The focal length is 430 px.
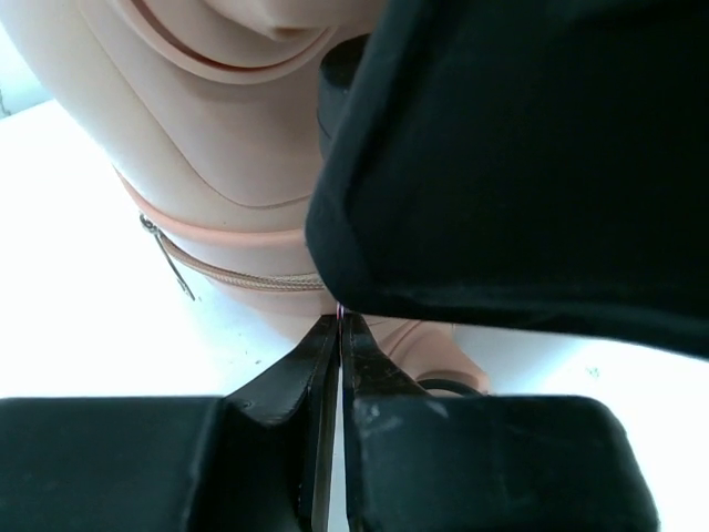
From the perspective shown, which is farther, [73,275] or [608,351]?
[73,275]

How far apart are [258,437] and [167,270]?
314 millimetres

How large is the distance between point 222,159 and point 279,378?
1.98 inches

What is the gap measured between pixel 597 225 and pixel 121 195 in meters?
0.449

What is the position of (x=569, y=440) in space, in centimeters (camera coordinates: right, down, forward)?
(1.6, 1.3, 3.2)

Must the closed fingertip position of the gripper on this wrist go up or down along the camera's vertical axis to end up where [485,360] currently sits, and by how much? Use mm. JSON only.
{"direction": "down", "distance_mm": 29}

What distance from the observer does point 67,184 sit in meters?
0.453

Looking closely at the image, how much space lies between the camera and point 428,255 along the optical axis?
0.150ft

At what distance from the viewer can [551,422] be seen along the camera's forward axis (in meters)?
0.033

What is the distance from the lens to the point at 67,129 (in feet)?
1.756

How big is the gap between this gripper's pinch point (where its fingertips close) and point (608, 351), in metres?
0.140

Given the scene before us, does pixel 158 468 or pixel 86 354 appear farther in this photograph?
pixel 86 354

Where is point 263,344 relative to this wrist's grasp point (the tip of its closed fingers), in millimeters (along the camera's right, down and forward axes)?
(-52, 28, 115)

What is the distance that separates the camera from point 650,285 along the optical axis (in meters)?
0.036

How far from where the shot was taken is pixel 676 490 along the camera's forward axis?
0.557 ft

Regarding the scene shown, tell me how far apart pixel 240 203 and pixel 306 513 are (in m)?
0.071

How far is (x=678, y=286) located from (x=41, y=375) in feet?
1.234

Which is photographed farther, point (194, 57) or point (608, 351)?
point (608, 351)

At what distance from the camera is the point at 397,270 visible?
48 millimetres

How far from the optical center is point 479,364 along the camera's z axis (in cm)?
22.0

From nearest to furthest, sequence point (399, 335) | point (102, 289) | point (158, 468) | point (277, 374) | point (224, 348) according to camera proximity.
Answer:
point (158, 468)
point (277, 374)
point (399, 335)
point (224, 348)
point (102, 289)

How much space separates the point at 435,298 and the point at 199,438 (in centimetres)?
2.7

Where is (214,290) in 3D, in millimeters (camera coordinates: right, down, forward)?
(-100, 13, 302)

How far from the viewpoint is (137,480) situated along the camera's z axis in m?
0.030

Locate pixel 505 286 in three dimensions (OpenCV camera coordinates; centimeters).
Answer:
(1.5, 0.1, 4.3)

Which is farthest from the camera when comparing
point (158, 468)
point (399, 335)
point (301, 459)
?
point (399, 335)

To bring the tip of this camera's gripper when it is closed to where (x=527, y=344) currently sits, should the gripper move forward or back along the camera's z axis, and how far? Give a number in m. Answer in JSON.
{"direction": "forward", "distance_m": 0.070}
